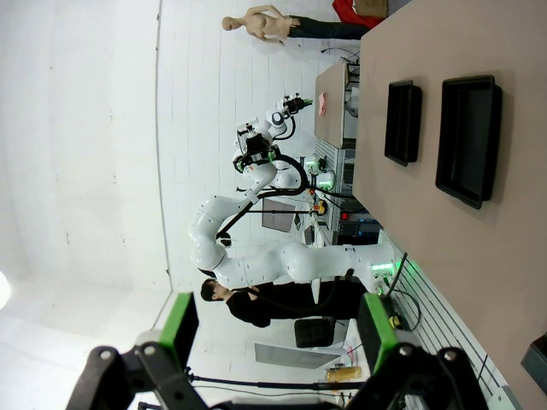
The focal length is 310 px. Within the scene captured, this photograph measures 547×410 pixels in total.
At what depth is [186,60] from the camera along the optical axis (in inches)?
122.04

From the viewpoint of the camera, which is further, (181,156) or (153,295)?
(153,295)

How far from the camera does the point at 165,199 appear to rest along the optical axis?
11.691 feet

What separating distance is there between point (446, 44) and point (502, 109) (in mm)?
206

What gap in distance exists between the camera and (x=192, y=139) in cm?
337.8

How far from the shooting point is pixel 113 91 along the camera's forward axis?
3.06m

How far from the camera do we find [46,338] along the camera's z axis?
2505 mm

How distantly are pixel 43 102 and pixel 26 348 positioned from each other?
9.772 feet

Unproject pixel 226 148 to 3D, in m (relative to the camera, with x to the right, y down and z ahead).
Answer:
(-0.539, -0.754, 3.447)

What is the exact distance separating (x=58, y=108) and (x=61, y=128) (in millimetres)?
261

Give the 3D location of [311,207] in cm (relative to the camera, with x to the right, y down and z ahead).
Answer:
(35.1, -5.8, 280.9)

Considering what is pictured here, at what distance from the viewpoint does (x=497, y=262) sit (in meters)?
0.35

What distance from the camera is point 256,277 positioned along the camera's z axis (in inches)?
40.74

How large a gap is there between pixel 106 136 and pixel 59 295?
218.5 cm

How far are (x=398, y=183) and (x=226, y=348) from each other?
288.6 centimetres

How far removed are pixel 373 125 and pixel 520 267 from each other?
0.69 meters

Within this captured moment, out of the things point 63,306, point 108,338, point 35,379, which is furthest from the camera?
point 63,306

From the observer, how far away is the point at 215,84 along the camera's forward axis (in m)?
3.22

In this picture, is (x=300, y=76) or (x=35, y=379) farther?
(x=300, y=76)

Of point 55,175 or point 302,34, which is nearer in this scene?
point 302,34

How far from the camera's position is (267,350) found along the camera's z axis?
119.8 cm

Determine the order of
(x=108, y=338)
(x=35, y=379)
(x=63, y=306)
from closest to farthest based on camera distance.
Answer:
(x=35, y=379) < (x=108, y=338) < (x=63, y=306)

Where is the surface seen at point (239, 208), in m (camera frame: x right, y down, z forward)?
(-0.117, -0.016, 1.055)
